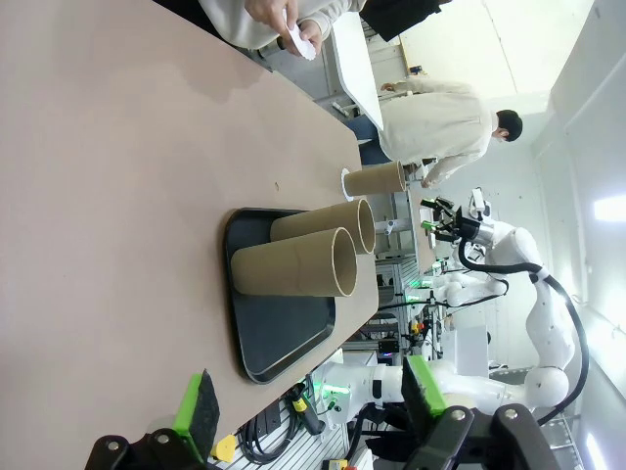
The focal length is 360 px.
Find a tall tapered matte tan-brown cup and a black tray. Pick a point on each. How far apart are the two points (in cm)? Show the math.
Tall tapered matte tan-brown cup: pixel (314, 264), depth ~ 41.0 cm
Black tray: pixel (277, 328), depth ~ 57.0 cm
Difference in the image plane ~ 13.2 cm
Depth difference = 57.0 - 41.0 = 16.0 cm
Total distance = sqrt(difference in the image plane**2 + depth difference**2) = sqrt(13.2**2 + 16.0**2) = 20.7 cm
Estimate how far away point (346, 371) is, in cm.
100.8
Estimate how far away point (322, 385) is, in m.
0.967
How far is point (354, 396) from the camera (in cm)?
95.7
